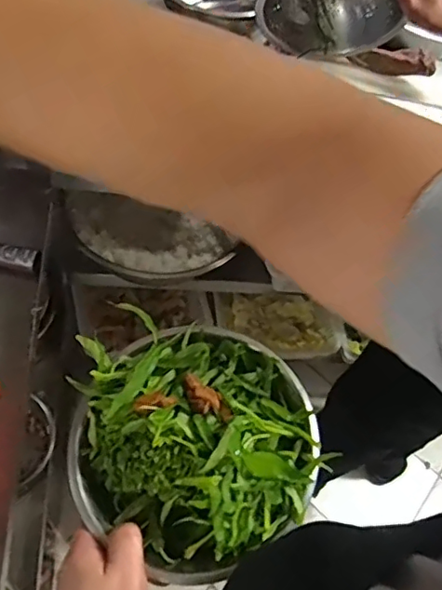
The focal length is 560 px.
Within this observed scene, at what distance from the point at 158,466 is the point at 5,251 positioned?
1.249ft

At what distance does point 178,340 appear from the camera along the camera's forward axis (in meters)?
0.533

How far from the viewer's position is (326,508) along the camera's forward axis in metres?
1.443

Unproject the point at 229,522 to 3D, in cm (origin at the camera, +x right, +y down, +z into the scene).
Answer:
(0.7, 18.6, 46.9)

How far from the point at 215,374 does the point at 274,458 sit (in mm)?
92

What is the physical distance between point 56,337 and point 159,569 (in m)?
0.604

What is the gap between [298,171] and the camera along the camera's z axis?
223 mm

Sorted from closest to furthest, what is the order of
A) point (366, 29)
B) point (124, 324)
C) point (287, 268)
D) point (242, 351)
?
point (287, 268) → point (242, 351) → point (366, 29) → point (124, 324)

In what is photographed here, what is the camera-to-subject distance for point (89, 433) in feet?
1.616

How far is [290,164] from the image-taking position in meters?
0.223

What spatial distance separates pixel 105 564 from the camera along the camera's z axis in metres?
0.431

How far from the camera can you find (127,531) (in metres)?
0.451

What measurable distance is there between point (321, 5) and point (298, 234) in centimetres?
80.8

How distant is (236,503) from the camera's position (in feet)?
1.535

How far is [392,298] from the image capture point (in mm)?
202

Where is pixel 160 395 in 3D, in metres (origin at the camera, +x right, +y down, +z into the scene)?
(-0.050, 0.082, 0.468)

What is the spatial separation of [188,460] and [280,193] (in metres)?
0.295

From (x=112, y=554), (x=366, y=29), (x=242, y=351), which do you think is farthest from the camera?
(x=366, y=29)

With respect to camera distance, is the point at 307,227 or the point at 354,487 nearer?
the point at 307,227

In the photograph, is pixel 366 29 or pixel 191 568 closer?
pixel 191 568

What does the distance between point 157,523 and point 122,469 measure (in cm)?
5.2

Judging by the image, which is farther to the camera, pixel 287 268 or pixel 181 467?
pixel 181 467

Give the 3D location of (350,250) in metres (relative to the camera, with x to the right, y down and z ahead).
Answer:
(0.053, -0.018, 0.226)
